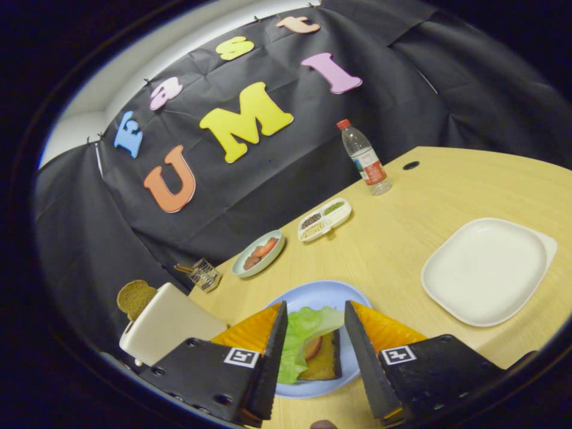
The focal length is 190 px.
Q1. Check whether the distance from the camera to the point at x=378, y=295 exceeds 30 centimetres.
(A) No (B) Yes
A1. A

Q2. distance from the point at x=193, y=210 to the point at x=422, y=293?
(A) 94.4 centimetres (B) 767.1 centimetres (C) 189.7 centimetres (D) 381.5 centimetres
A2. A

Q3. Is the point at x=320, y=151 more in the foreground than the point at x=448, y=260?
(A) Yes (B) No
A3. B

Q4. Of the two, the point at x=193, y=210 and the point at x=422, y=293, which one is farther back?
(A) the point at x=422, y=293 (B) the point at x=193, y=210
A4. B

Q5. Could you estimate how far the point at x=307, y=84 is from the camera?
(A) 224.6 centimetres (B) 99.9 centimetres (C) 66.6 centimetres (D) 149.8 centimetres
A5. C

